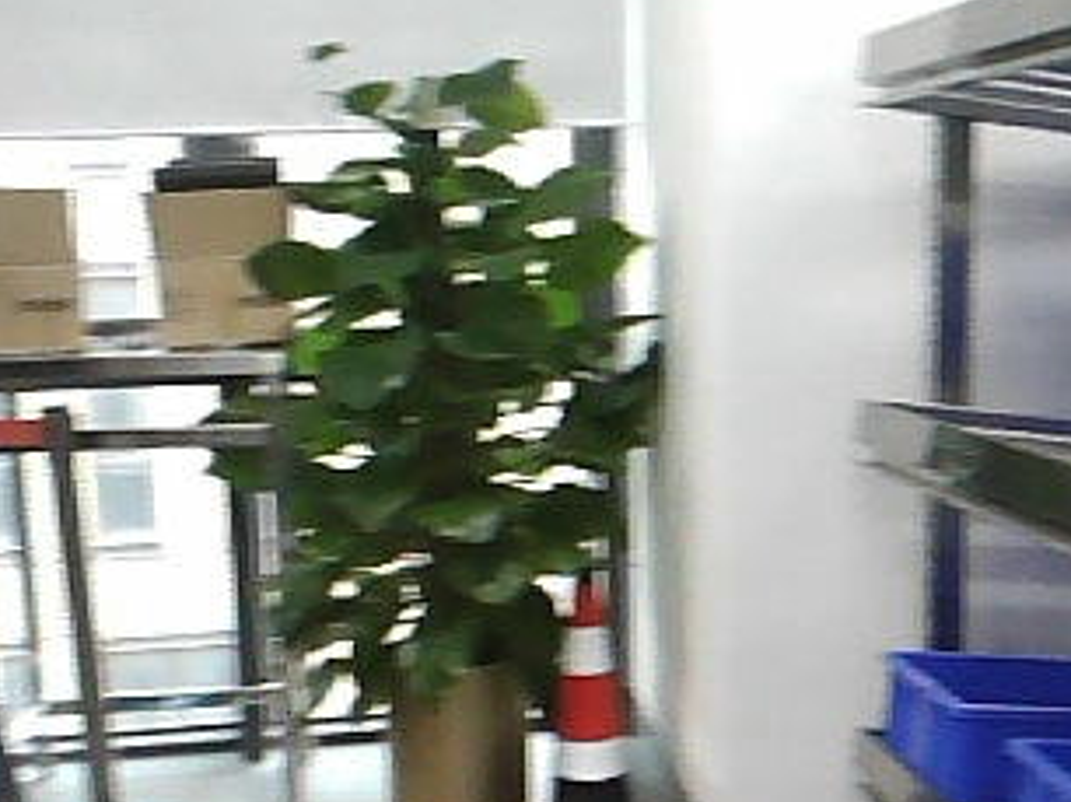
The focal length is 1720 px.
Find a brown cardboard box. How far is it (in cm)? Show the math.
Pixel: (211, 232)
Opposite edges: (217, 189), (227, 343)
Apparent size = sqrt((227 - 217)^2 + (343 - 189)^2) = 154 px
Physical size ≈ 28.1 cm
Distance = focal length * physical size / apparent size = 1720 * 28.1 / 154 = 313.8 cm
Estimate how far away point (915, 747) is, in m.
2.554
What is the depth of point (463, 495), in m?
3.121
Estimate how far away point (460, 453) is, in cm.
313.7
